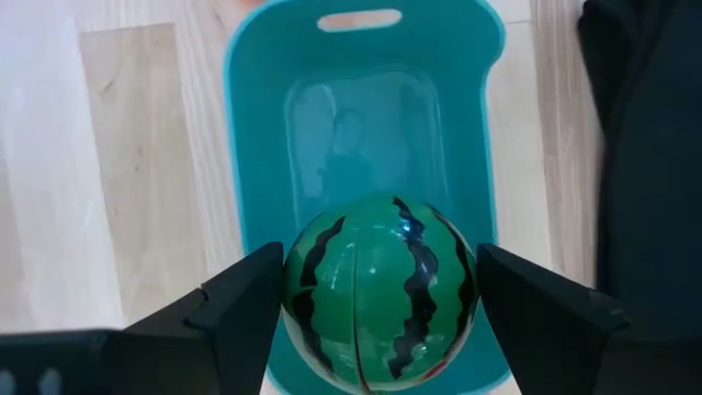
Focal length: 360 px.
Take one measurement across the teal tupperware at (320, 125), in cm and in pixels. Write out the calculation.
Real size: about 10.8 cm
Endpoints: (229, 127), (486, 122)
Size in the image = sqrt((486 - 229)^2 + (127 - 122)^2) = 257 px
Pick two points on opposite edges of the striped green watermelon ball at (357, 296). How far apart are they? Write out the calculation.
Real size: about 5.1 cm
Endpoints: (283, 305), (475, 282)
Size in the image = sqrt((475 - 283)^2 + (305 - 282)^2) = 193 px
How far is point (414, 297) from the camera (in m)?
0.09
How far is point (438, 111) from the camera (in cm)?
18.8
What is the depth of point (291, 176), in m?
0.19
